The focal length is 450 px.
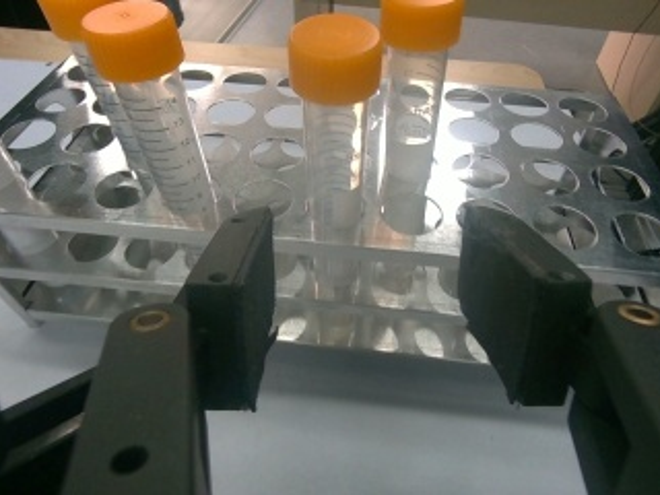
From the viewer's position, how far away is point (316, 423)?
168 mm

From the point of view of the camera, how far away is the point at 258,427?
0.167 m

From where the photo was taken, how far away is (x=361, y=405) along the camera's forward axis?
0.172m

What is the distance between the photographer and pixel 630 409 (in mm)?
57

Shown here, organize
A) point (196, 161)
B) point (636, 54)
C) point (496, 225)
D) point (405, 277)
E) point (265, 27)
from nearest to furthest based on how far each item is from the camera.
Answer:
point (496, 225) → point (196, 161) → point (405, 277) → point (636, 54) → point (265, 27)

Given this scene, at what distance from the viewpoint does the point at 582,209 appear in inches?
5.58

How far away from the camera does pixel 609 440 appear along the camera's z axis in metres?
0.067

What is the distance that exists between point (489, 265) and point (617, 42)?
7.011 ft

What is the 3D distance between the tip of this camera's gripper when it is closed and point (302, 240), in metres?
0.030

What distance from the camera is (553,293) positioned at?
73mm

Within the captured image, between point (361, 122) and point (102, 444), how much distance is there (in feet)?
0.281

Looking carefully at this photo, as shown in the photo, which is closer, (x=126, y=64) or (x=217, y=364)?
(x=217, y=364)

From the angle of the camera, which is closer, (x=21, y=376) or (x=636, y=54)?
(x=21, y=376)

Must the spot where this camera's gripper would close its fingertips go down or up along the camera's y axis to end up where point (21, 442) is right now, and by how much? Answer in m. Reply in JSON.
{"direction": "down", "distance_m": 0.021}

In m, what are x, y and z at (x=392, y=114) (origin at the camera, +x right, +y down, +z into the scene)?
(0.019, -0.039, 0.132)

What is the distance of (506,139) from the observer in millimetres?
166

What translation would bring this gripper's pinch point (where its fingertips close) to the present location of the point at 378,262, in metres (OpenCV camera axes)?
(0.006, -0.001, 0.036)

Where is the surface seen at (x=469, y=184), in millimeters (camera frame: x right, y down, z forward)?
(47, -21, 150)

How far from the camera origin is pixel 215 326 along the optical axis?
0.254ft

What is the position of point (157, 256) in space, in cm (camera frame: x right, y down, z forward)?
(-6.0, 0.3, 15.7)

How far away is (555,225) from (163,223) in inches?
4.85

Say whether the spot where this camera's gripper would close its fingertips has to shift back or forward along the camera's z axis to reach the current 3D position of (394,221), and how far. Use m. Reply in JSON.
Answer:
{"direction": "forward", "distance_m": 0.026}

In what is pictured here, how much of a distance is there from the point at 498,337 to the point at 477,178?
3.09 inches

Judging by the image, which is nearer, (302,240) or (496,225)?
(496,225)

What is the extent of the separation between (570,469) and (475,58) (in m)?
1.996

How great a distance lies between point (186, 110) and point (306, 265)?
0.063 metres

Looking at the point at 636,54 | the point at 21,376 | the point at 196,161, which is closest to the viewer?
the point at 196,161
